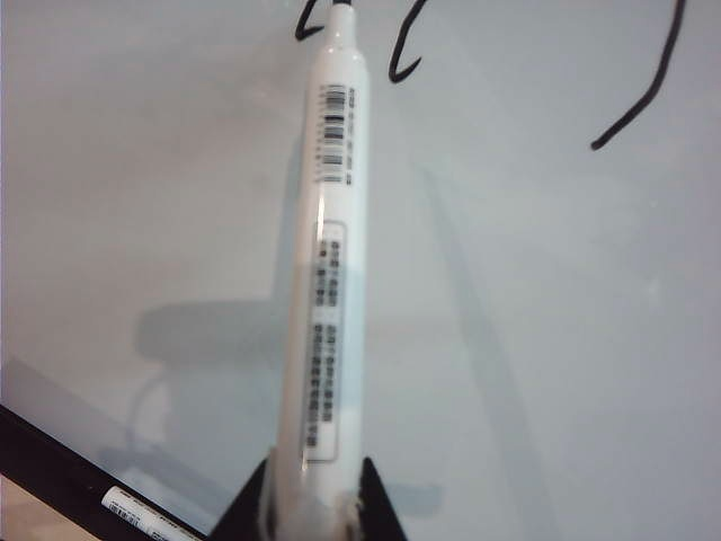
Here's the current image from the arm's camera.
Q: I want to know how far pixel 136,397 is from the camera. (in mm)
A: The camera is 309 mm from pixel 136,397.
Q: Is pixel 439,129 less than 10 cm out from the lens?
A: No
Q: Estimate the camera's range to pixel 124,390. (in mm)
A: It's roughly 310 mm from the lens.
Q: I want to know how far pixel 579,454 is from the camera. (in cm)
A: Estimated at 20.1 cm.
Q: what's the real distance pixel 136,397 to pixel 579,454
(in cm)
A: Roughly 24.6 cm in a straight line.
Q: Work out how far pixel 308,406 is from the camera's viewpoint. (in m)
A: 0.094 m from the camera.
